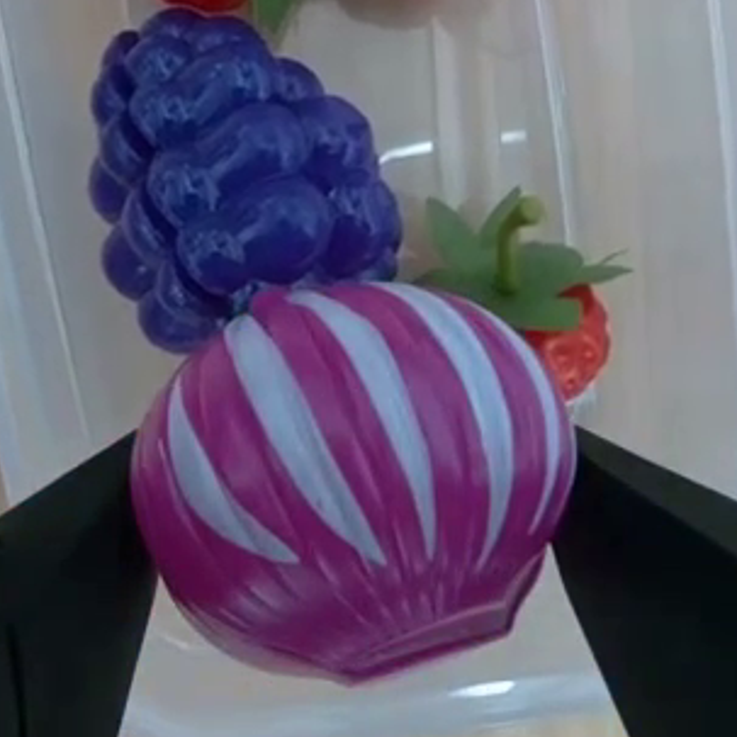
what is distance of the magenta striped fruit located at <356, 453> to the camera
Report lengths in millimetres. 74
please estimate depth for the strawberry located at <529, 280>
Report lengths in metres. 0.149
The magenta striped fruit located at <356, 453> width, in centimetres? 4.3
